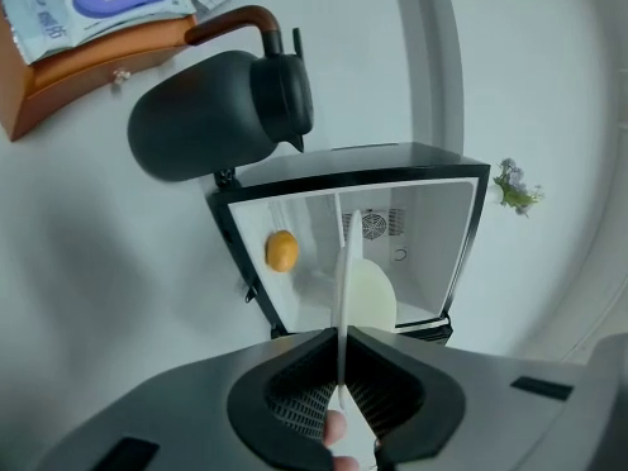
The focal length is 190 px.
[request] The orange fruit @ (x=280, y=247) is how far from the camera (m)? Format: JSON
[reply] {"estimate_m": 0.38}
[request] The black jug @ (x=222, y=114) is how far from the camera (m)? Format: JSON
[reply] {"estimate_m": 0.15}
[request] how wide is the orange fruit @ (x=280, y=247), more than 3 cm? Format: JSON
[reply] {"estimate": true}
